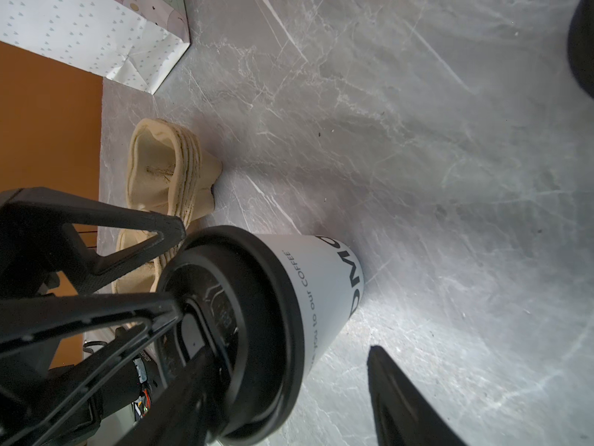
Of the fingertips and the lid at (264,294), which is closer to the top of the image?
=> the lid at (264,294)
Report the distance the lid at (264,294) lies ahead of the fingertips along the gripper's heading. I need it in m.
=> 0.014 m
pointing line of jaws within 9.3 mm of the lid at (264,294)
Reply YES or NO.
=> NO
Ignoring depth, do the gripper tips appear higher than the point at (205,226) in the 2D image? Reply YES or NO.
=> NO
